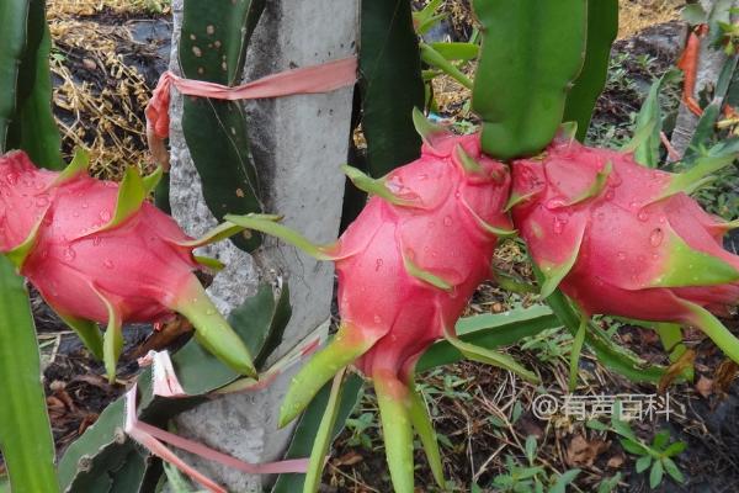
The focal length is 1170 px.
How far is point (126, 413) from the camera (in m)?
0.78
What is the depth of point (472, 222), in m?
0.58
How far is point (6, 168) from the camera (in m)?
0.64
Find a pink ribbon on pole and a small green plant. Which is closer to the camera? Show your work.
Pink ribbon on pole: pixel (244, 91), depth ~ 65.1 cm
Small green plant: pixel (644, 450), depth ~ 109.2 cm
Comparison: 65.1 < 109.2
Closer to the camera: pink ribbon on pole
